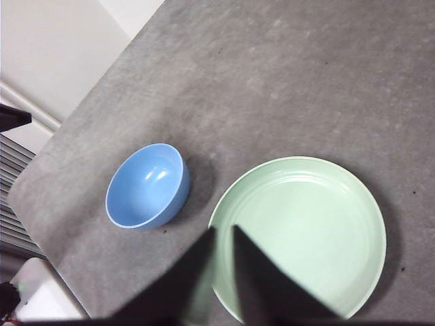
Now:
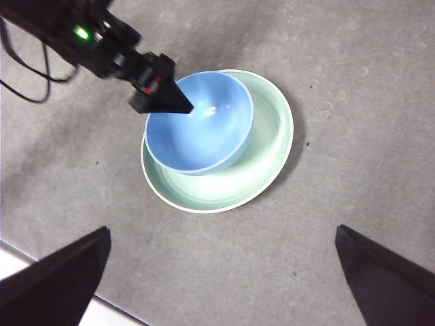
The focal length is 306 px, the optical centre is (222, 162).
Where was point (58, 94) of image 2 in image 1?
hidden
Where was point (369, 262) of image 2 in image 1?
on the gripper
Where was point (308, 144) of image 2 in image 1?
[403, 269]
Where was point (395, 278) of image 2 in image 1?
on the gripper
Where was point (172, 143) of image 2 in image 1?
hidden
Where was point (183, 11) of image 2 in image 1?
[271, 80]
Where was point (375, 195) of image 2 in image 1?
out of view
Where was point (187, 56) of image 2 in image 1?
[268, 130]
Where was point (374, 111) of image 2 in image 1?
out of view
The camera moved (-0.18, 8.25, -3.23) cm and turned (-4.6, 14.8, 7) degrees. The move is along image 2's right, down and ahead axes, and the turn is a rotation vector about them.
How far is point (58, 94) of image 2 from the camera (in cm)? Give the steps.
In image 1: hidden, so can't triangulate
Depth ≈ 54.1 cm
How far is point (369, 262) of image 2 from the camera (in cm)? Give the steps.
In image 1: it moves with the camera, so can't triangulate
Depth ≈ 9.8 cm
